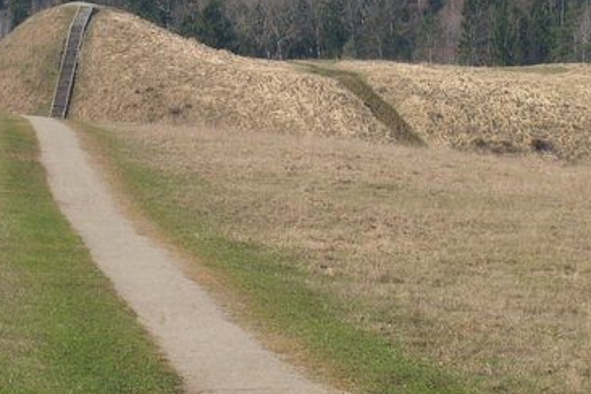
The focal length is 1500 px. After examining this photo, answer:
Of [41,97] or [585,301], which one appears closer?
[585,301]

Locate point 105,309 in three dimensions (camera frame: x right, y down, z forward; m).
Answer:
(-2.32, 1.37, 18.31)

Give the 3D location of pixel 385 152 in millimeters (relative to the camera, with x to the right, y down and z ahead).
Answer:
(2772, -1374, 46638)

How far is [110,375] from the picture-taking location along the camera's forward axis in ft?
47.3

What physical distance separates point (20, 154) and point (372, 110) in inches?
1252

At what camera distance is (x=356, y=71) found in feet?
254

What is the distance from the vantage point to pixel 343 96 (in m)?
70.1

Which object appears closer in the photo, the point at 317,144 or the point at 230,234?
the point at 230,234

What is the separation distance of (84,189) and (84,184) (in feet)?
3.33

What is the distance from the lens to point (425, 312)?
19247mm

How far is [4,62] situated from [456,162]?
38.1m

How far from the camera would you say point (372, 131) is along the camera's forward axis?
66.0 meters

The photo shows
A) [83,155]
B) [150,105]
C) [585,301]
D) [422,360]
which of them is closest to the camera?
[422,360]

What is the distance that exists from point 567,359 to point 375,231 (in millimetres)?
11634

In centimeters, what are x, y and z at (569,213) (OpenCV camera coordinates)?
(589, 37, 3250)

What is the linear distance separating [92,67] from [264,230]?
48.1 meters

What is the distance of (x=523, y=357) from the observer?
651 inches

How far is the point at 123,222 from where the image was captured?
2802 cm

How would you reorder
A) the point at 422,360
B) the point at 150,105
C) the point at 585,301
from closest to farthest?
the point at 422,360 < the point at 585,301 < the point at 150,105

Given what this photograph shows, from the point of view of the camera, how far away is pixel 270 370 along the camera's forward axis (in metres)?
15.1

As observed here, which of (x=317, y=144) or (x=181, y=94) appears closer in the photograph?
(x=317, y=144)

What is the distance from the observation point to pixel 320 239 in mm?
26558

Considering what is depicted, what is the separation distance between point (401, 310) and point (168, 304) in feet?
9.80
